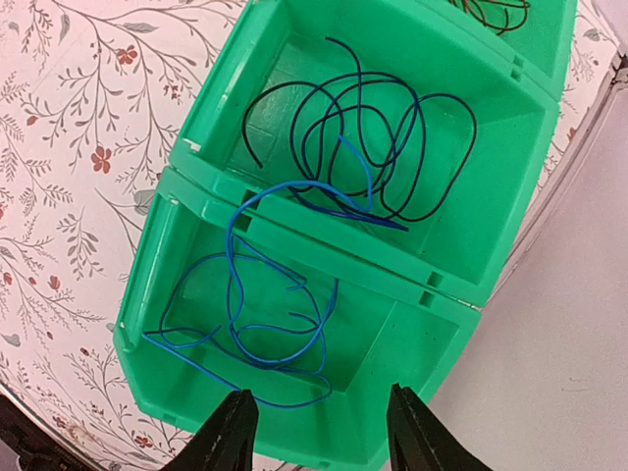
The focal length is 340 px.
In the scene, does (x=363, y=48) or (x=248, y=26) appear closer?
(x=248, y=26)

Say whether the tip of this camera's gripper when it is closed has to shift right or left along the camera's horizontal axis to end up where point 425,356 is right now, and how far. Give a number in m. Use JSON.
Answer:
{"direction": "right", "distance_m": 0.057}

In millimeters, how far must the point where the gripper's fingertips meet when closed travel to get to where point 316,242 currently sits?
65

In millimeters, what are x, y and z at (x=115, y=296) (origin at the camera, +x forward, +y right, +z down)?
(209, -144, 45)

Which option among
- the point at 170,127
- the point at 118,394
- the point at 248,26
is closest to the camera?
the point at 248,26

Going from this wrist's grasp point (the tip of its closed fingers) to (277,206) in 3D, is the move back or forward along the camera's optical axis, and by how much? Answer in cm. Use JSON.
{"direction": "forward", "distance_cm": 4.1}

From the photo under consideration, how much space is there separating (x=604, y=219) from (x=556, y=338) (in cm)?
11.7

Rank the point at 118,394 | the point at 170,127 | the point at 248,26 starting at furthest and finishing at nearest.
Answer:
the point at 118,394 → the point at 170,127 → the point at 248,26

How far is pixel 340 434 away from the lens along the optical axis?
183 millimetres

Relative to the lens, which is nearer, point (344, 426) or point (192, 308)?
point (344, 426)

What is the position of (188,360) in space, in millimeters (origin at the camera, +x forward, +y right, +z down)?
(181, -76, 76)

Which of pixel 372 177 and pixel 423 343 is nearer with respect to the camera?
pixel 423 343

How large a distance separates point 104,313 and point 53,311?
5.2cm

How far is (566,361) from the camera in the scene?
0.174m

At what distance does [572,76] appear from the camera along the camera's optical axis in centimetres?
22.0

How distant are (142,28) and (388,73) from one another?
0.174m

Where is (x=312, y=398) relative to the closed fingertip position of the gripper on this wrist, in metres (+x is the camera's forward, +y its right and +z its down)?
(0.119, -0.003, 0.062)

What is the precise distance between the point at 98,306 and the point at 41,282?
58 mm

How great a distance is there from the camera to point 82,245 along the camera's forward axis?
0.201 meters

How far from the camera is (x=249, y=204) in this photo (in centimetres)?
13.2

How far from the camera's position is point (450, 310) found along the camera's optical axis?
147mm

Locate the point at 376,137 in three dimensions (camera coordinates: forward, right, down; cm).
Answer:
(20.8, 3.9, -6.2)

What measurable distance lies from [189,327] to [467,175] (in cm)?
21.1

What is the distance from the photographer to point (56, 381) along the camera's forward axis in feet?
0.699

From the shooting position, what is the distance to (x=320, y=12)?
0.153m

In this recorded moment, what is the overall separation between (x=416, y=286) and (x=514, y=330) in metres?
0.163

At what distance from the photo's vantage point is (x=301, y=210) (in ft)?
0.444
